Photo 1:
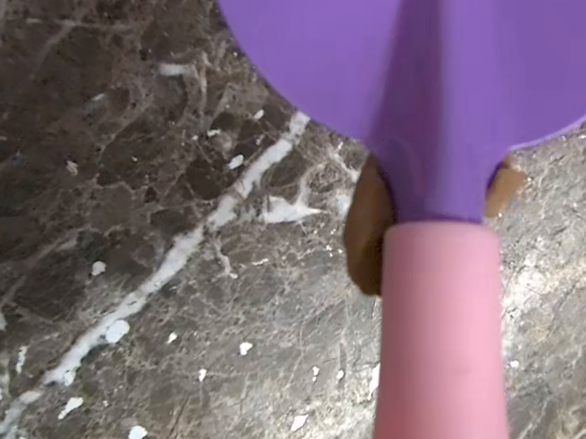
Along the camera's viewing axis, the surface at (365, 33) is 8 cm out.
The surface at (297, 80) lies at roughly 8 cm from the camera.
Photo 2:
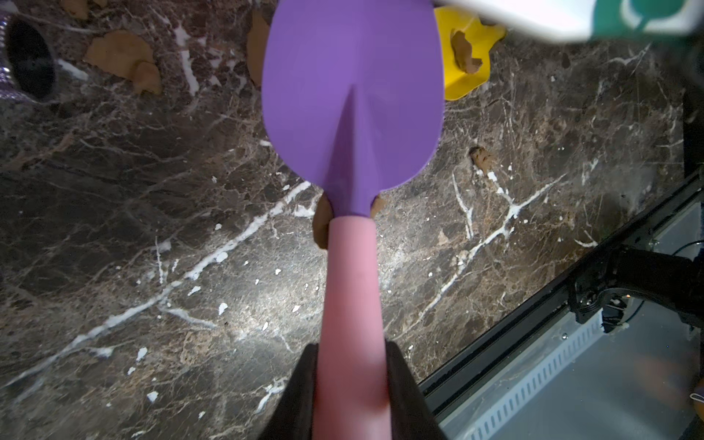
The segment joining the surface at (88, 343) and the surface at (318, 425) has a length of 18 cm.
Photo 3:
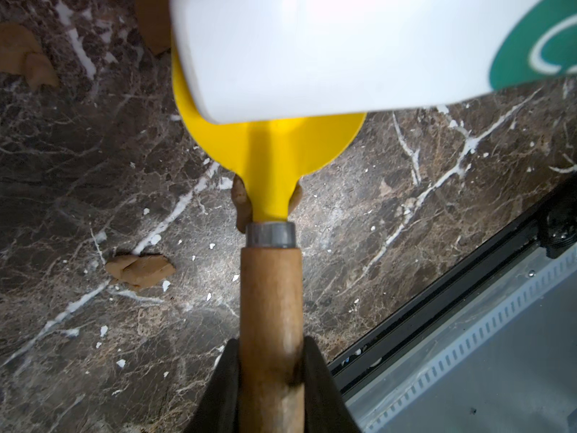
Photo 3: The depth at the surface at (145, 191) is 16 cm.
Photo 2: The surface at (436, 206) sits 24 cm from the camera.
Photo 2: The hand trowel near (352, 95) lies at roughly 9 cm from the camera.
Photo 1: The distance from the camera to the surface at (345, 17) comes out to 8 cm.
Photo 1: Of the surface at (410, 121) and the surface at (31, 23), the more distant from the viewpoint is the surface at (31, 23).
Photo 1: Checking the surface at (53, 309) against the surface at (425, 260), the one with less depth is the surface at (425, 260).
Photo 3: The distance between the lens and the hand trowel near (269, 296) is 7 cm.
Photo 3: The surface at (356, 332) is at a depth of 27 cm.
